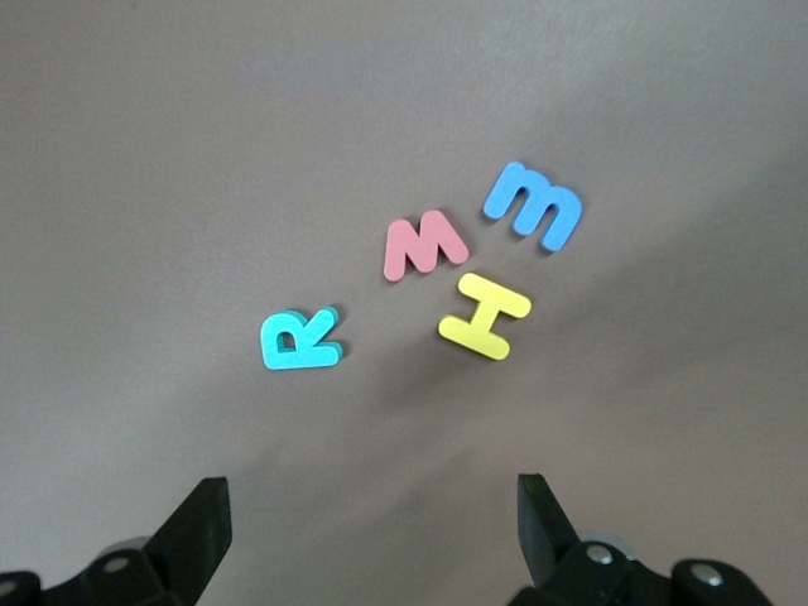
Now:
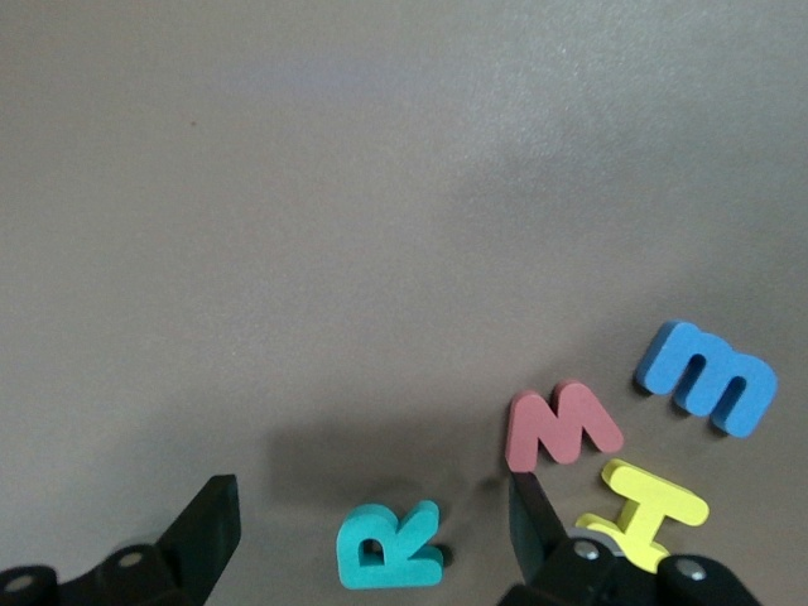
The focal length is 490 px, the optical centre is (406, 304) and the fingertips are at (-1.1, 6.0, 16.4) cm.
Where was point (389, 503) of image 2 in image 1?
[301, 308]
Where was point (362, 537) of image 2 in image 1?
[279, 330]
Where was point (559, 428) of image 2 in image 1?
[421, 245]
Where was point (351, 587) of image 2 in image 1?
[272, 368]
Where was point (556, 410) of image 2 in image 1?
[418, 231]
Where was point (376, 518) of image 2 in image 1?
[289, 317]
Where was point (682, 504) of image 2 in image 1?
[512, 301]
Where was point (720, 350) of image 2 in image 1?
[539, 183]
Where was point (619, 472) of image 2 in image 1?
[465, 278]
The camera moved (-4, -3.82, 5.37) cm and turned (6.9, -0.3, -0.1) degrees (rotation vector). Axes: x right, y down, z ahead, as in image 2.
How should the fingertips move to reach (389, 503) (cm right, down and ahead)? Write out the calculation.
Same point in image 1: (301, 308)
Lens distortion: small
Without the rotation = (301, 308) rotated by (-6.9, 0.3, 0.1) degrees = (303, 367)
Parallax in y = 367 - 503 = -136 px
Pixels from centre = 367 - 304 = 63 px
Depth = (focal length * move down - pixels from centre * move ahead) / parallax = (490 * (-3.82) - 63 * 5.37) / (-136) = (-1871.8 - 338.31) / (-136) = -2210.11 / (-136) = 16.3 cm
Right of the camera = (x - centre x) * depth / focal length = (389 - 406) * 16.3 / 490 = -0.6 cm
Down from the camera = (y - centre y) * depth / focal length = (503 - 304) * 16.3 / 490 = 6.6 cm
Offset = (right, down, depth) - fingertips = (-0.6, 6.6, 16.3) - (-1.1, 6.0, 16.4) = (0.5, 0.6, -0.1) cm
Would closing now pinch that exact spot? yes
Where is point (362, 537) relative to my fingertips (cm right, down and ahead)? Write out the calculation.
Same point in image 1: (279, 330)
Lens distortion: small
Without the rotation = (279, 330) rotated by (-6.9, 0.3, 0.1) degrees = (280, 390)
Parallax in y = 390 - 537 = -147 px
Pixels from centre = 390 - 304 = 86 px
Depth = (focal length * move down - pixels from centre * move ahead) / parallax = (490 * (-3.82) - 86 * 5.37) / (-147) = (-1871.8 - 461.82) / (-147) = -2333.62 / (-147) = 15.9 cm
Right of the camera = (x - centre x) * depth / focal length = (362 - 406) * 15.9 / 490 = -1.4 cm
Down from the camera = (y - centre y) * depth / focal length = (537 - 304) * 15.9 / 490 = 7.6 cm
Offset = (right, down, depth) - fingertips = (-1.4, 7.6, 15.9) - (-1.1, 6.0, 16.4) = (-0.3, 1.6, -0.5) cm
Would closing now pinch that exact spot? maybe
